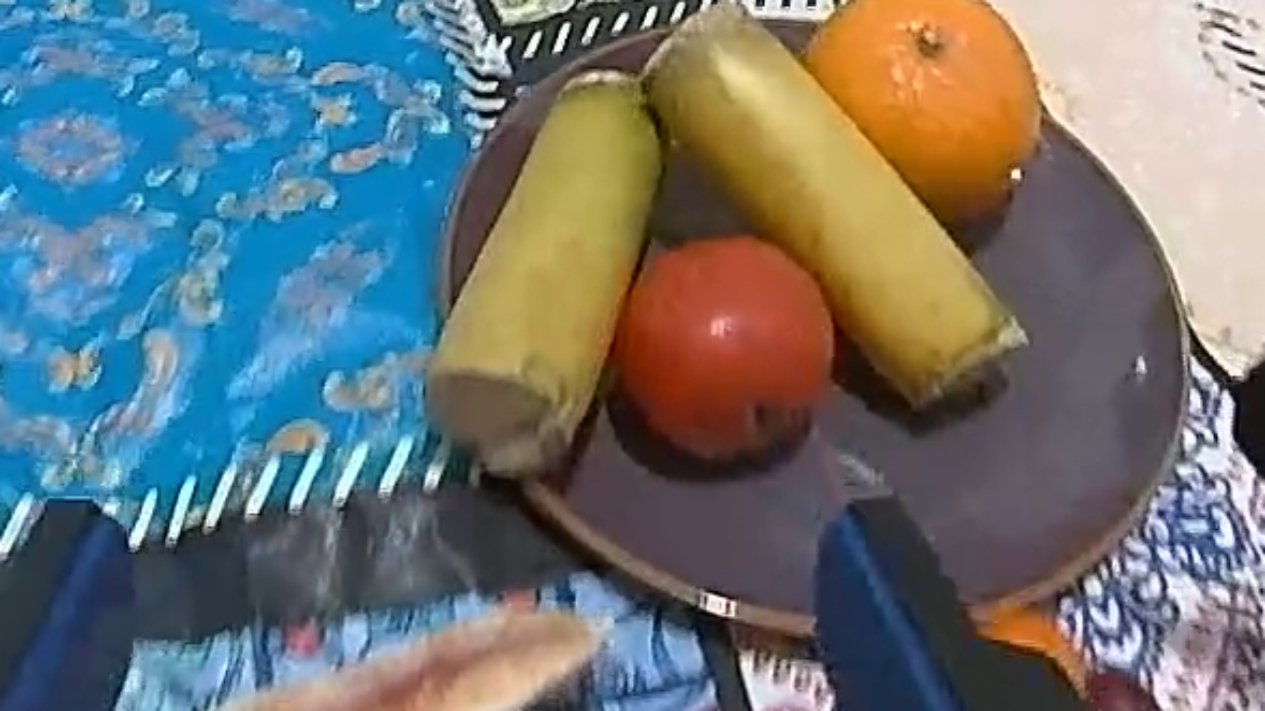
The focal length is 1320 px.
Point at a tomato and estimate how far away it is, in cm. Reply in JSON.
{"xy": [720, 327], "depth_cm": 28.3}
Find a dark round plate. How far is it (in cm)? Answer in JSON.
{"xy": [1031, 473], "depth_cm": 30.0}
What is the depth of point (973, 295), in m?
0.299
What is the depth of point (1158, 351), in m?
0.313
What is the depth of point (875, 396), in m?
0.320
